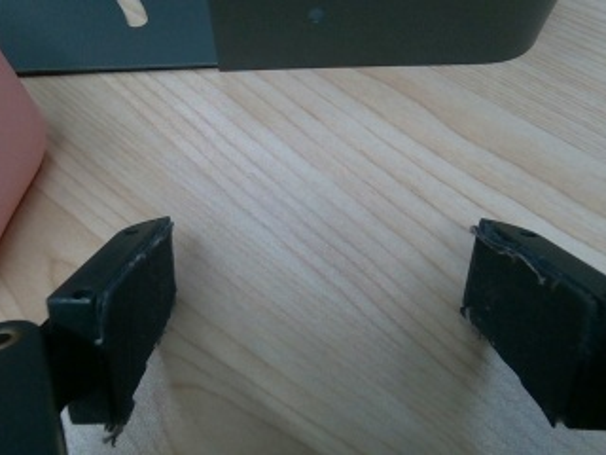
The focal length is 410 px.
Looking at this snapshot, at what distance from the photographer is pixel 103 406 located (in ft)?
0.211

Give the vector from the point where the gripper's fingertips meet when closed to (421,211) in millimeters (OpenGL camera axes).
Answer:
(31, 11, -5)

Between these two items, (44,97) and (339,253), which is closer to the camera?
(339,253)

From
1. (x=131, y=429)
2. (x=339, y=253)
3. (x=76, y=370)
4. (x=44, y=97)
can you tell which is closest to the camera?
(x=76, y=370)

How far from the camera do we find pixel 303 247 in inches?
4.36

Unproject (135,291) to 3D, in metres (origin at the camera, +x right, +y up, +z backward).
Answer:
(-0.030, -0.011, -0.071)

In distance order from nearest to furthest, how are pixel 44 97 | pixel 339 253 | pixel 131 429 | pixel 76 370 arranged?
pixel 76 370, pixel 131 429, pixel 339 253, pixel 44 97

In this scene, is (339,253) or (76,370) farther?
(339,253)

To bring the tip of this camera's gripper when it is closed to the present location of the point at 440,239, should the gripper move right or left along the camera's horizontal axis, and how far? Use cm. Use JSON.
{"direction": "right", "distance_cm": 3.5}

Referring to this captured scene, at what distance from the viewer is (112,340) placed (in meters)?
0.063

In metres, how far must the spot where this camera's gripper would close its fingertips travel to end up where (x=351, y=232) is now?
0.012

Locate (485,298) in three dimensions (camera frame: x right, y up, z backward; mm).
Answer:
(37, -14, -85)

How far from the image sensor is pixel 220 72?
141 mm

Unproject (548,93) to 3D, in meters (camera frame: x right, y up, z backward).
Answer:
(0.082, 0.045, -0.142)

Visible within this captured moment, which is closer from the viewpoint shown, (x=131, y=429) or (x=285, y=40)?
(x=131, y=429)

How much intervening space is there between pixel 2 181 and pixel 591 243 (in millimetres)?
156

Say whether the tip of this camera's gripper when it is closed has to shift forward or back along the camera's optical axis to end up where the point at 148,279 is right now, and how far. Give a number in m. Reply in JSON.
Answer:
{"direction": "back", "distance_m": 0.035}

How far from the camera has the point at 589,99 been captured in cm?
14.1

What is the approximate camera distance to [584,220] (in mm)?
118

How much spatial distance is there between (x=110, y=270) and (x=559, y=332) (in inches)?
2.87

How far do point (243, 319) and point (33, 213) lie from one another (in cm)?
6.8

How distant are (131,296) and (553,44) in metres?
0.167

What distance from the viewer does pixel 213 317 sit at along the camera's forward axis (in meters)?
0.101

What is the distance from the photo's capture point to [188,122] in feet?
0.426

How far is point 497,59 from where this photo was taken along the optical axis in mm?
150

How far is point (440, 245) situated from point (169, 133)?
87 mm

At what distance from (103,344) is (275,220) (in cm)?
6.1
